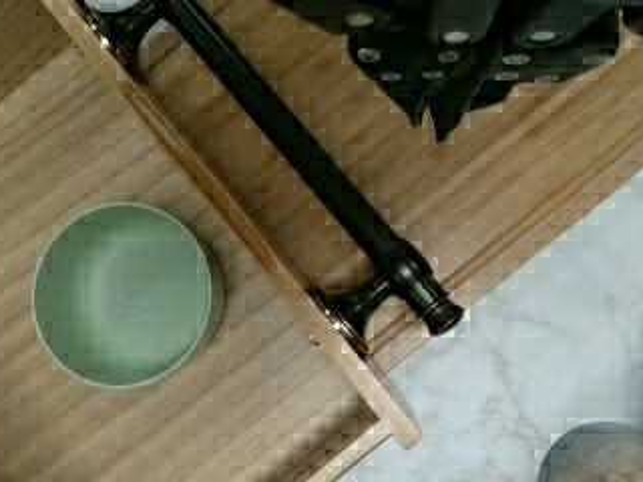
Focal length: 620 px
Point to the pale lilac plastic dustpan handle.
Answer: pale lilac plastic dustpan handle not found
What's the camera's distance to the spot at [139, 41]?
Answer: 39 cm
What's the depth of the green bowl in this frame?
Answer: 42 cm
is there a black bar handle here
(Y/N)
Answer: Y
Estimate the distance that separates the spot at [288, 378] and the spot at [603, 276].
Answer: 23 cm
